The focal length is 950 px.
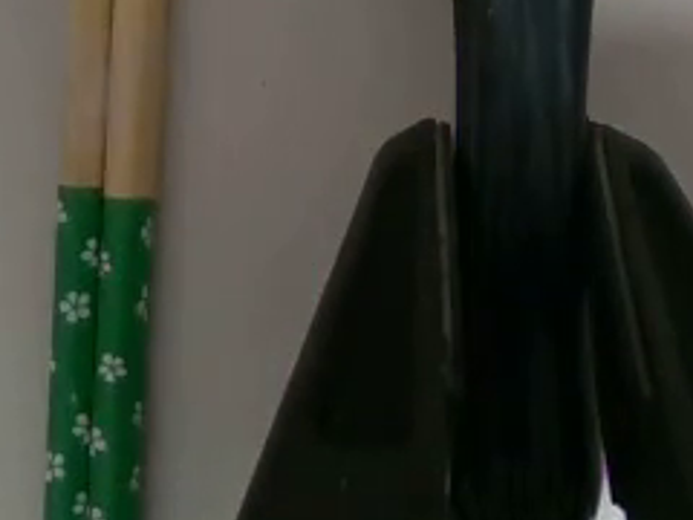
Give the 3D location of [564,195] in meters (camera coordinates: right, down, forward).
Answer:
(0.028, -0.008, 0.119)

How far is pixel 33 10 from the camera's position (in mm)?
141

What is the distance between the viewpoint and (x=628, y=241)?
0.358 feet

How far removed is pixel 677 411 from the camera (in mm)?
90

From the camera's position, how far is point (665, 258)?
4.17 inches

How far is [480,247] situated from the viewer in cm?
11.7

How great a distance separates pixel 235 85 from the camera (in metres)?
0.142

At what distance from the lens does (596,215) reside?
0.118 metres

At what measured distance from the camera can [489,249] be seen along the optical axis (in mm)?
118

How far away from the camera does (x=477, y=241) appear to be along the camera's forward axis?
0.117 metres
